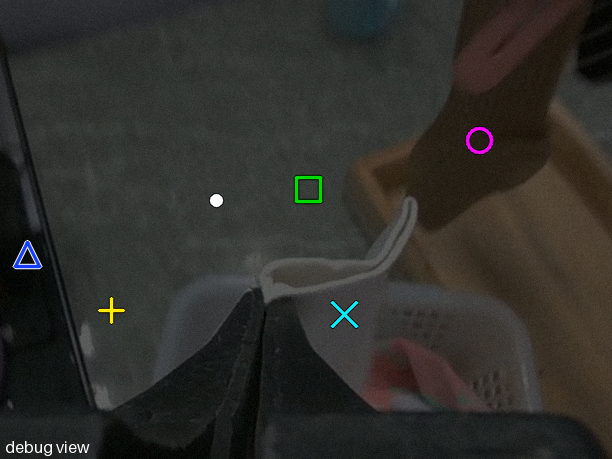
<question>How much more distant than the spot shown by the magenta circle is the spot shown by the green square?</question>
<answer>176 mm</answer>
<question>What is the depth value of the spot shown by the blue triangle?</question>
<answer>541 mm</answer>
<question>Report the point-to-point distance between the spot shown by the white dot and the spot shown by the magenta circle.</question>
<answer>273 mm</answer>
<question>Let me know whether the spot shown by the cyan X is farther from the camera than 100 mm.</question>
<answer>Yes</answer>
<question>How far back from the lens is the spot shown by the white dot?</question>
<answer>594 mm</answer>
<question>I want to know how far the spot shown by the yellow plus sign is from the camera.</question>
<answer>531 mm</answer>
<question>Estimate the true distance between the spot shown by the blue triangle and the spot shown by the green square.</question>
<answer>277 mm</answer>
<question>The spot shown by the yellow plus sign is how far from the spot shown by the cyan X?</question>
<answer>418 mm</answer>
